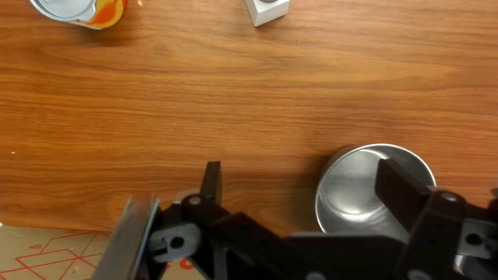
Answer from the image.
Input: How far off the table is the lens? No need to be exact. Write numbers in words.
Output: Thirteen inches
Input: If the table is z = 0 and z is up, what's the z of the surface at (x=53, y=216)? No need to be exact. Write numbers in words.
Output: Zero inches
